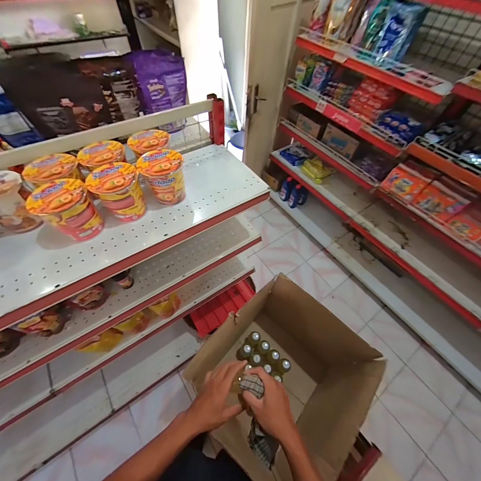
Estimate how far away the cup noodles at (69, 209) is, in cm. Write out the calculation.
Endpoints: (35, 189), (102, 229)
Actual size ≈ 18.1 cm
Size in the image = √((102 - 35)² + (229 - 189)²) = 78 px
Focal length ≈ 210 px
Distance = focal length × actual size / size in the image = 210 × 18.1 / 78 = 48.7 cm
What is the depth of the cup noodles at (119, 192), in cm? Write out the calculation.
Endpoints: (86, 186), (141, 186)
Actual size ≈ 13.8 cm
Size in the image = 141 - 86 = 55 px
Distance = focal length × actual size / size in the image = 210 × 13.8 / 55 = 52.7 cm
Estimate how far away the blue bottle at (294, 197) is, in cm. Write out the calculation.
Endpoints: (297, 184), (291, 208)
Actual size ≈ 22.0 cm
Size in the image = √((297 - 291)² + (208 - 184)²) = 25 px
Distance = focal length × actual size / size in the image = 210 × 22.0 / 25 = 184.8 cm
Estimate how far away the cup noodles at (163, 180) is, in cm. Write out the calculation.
Endpoints: (164, 149), (164, 205)
Actual size ≈ 15.0 cm
Size in the image = 205 - 149 = 56 px
Distance = focal length × actual size / size in the image = 210 × 15.0 / 56 = 56.2 cm
